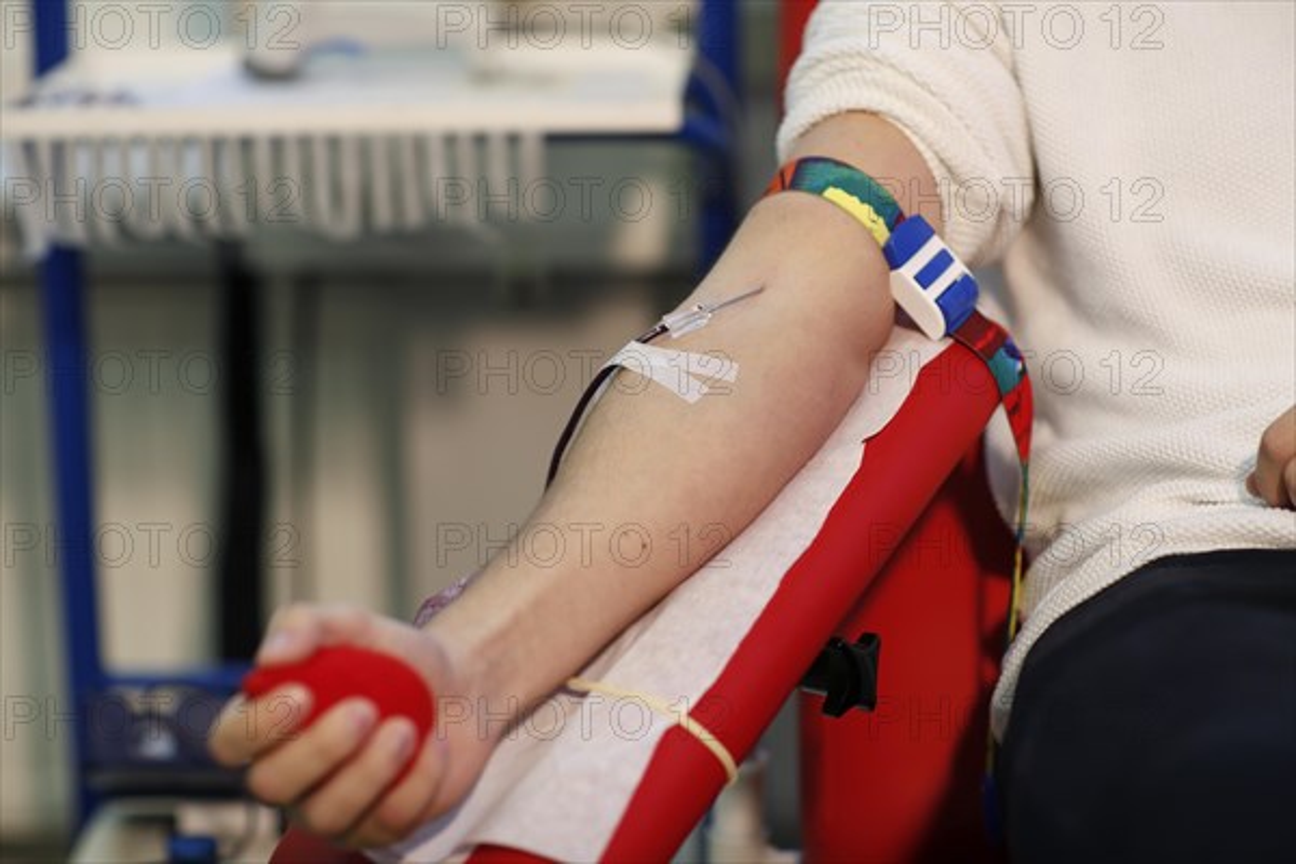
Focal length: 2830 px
### Edge to edge, how wide is the medical tape on arm seen at 677,368? Use inches. Leave out the unit.
0.7

### Estimate the physical length of the red squeeze ball from the picture. Use inches. Leave out the unit.
2.4

### Report the depth value at the yellow rubber strap. Use inches. Leave out the unit.
40.0

### Can you tell how far the medical tape on arm seen at 677,368 is from the camera? Use inches. Leave out the unit.
46.3

